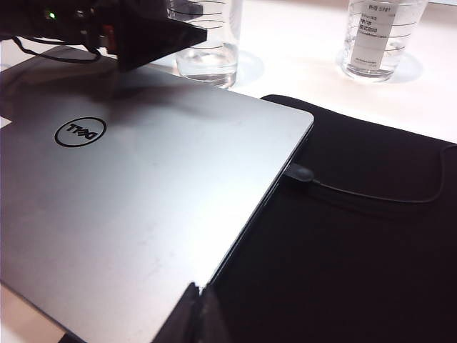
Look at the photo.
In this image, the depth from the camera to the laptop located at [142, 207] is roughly 207 mm.
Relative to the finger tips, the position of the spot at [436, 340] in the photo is lower.
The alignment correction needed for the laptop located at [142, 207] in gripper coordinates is 51 mm left and 47 mm down.
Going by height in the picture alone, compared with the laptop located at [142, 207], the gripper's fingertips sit lower.
